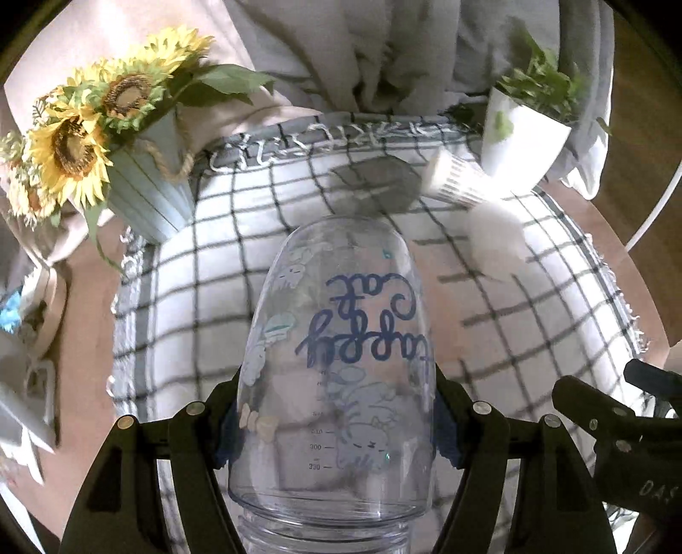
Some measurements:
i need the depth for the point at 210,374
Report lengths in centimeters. I'd say 21 centimeters.
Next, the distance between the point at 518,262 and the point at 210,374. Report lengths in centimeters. Around 32 centimeters, point to point.
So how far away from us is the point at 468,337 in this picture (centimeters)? Looks like 23 centimeters.
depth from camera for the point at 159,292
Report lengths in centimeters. The camera is 26 centimeters from the point at 159,292.
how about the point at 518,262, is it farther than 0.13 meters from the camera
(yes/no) Yes.
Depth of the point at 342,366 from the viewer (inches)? About 3 inches from the camera.
